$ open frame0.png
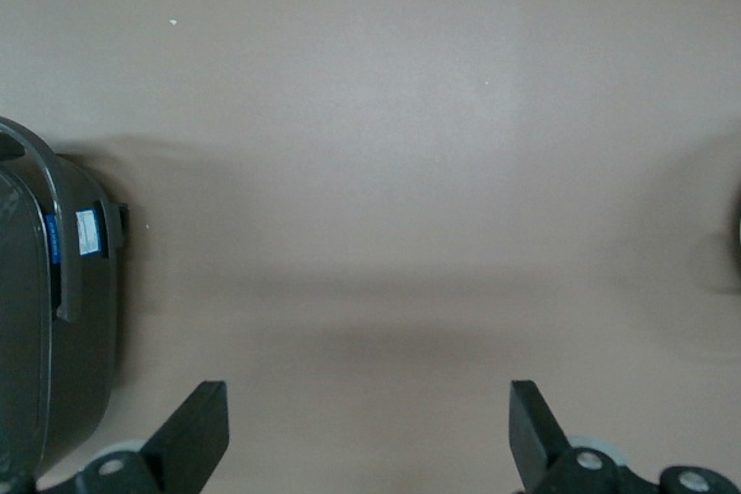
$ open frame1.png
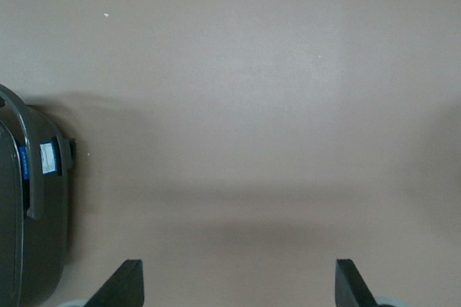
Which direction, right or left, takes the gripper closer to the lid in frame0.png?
left
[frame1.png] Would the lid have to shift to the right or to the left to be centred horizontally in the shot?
right
